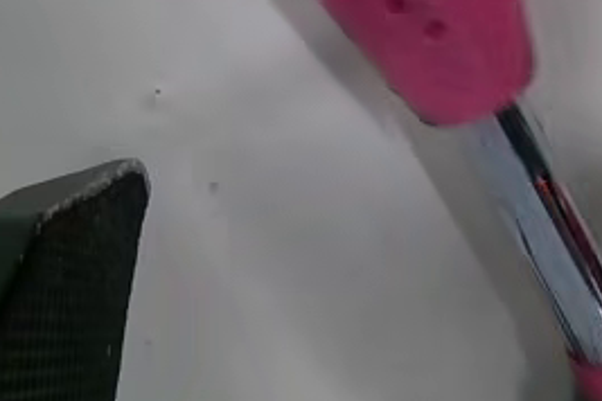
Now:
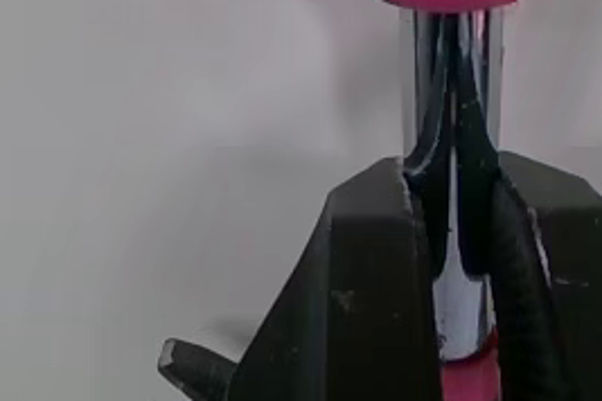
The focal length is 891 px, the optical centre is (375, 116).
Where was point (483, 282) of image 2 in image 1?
on the gripper
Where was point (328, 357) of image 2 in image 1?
on the gripper
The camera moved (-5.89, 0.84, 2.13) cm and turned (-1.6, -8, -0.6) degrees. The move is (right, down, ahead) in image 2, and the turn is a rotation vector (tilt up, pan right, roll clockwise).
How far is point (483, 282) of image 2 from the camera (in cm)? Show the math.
Same point in image 1: it moves with the camera, so can't triangulate
Depth by eye ≈ 9.5 cm
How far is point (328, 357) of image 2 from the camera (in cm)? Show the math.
Same point in image 1: it moves with the camera, so can't triangulate
Depth by eye ≈ 6.4 cm
